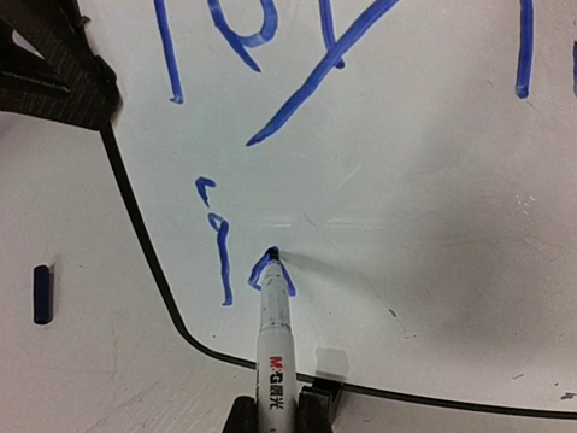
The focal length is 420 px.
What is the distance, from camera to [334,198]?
12.5cm

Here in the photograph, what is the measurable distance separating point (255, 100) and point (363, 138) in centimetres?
3.1

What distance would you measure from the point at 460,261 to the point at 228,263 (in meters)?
0.086

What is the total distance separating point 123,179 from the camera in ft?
0.491

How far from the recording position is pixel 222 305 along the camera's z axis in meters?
0.178

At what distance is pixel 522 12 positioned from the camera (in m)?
0.076

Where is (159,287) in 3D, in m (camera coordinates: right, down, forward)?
(-0.060, 0.033, 0.186)

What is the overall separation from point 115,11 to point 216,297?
0.394 ft

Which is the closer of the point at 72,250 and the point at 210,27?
the point at 210,27

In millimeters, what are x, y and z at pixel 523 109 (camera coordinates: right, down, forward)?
(58, -26, 89)

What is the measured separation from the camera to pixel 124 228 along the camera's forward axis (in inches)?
11.15

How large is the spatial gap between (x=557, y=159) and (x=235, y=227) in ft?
0.346

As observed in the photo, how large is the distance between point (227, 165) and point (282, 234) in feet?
0.099

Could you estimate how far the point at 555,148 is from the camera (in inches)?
3.61

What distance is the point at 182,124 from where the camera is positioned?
12.6cm

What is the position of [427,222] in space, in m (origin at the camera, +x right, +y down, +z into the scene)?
(0.041, 0.002, 0.119)

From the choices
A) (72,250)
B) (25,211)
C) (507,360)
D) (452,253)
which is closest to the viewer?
(452,253)

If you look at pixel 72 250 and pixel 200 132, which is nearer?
pixel 200 132

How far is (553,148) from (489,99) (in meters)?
0.022

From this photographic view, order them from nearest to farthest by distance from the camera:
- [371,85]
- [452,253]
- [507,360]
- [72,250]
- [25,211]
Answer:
1. [371,85]
2. [452,253]
3. [507,360]
4. [72,250]
5. [25,211]

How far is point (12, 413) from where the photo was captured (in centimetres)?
22.6

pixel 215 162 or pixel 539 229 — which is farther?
pixel 215 162

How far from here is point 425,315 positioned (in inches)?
5.62
